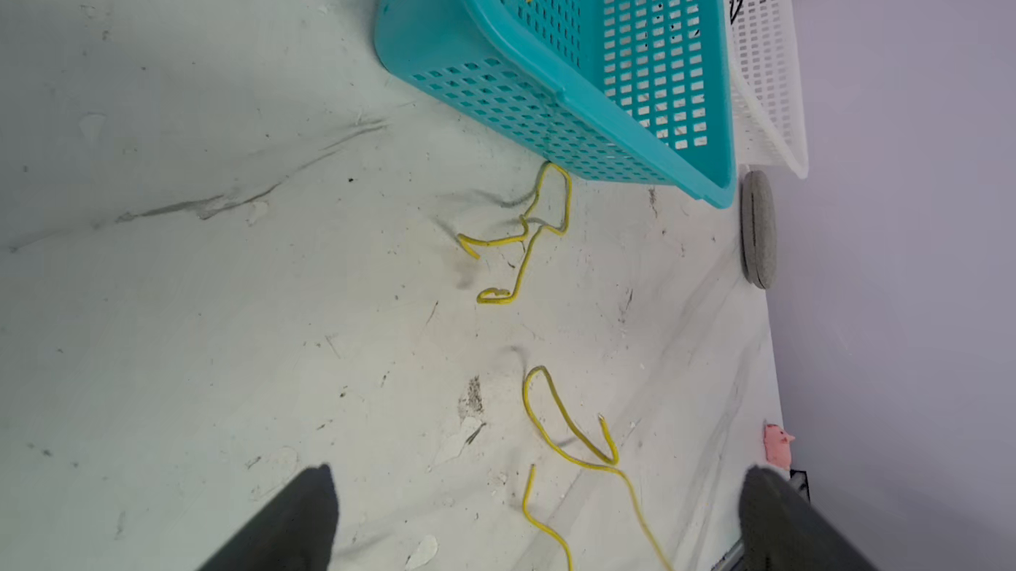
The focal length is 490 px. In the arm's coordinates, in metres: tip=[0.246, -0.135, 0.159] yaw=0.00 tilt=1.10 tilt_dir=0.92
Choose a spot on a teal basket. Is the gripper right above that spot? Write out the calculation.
Teal basket: at (627, 19)
Spot straight below the gripper: (241, 453)
Error right in the image ~ 0.226 m
Error up in the image ~ 0.296 m
Image right, in the arm's axes = (cos(yaw), sin(yaw)) = (cos(0.00), sin(0.00)) = (1.000, 0.000)
Image up, in the arm's axes = (-sin(yaw), cos(yaw)) = (0.000, 1.000)
Move = error right * image right + error up * image up = 0.226 * (1.000, 0.000) + 0.296 * (0.000, 1.000) = (0.226, 0.296) m
New position = tip + move = (0.246, -0.135) + (0.226, 0.296) = (0.472, 0.161) m
Distance to move = sqrt(0.226**2 + 0.296**2) = 0.372 m
Lined up (within 0.02 m)? 0.372 >= 0.02, so no
